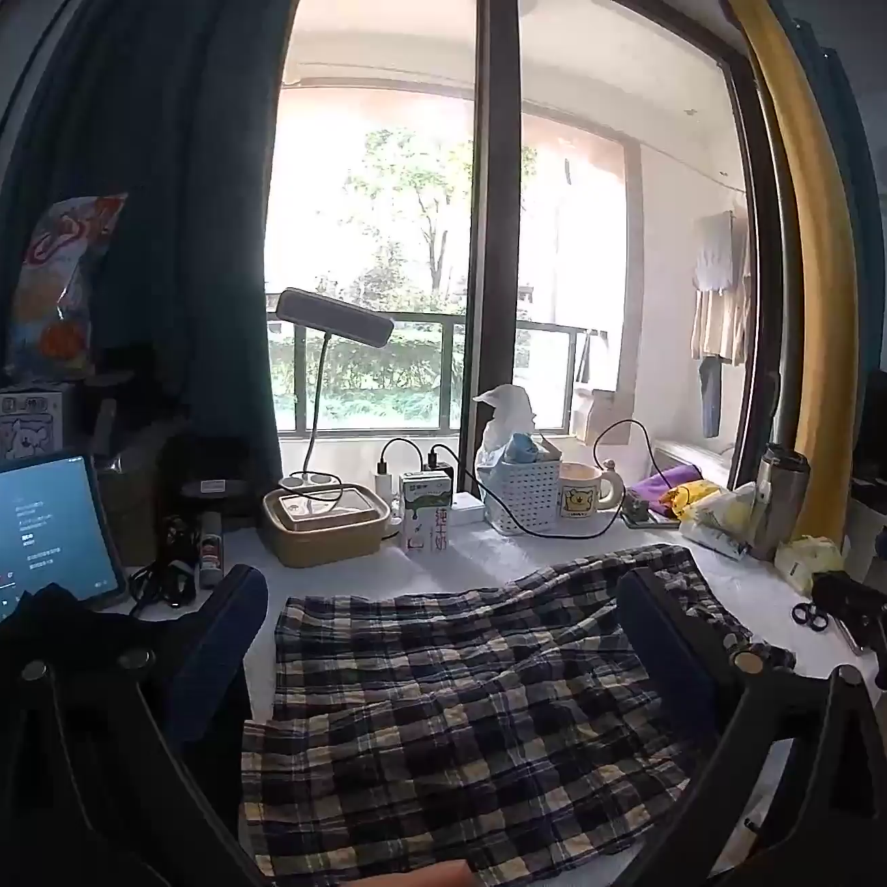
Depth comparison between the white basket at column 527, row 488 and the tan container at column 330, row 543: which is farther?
The white basket
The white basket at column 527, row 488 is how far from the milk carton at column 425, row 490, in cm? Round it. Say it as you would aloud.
Sixteen centimetres
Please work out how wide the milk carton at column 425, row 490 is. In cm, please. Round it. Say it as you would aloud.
Six centimetres
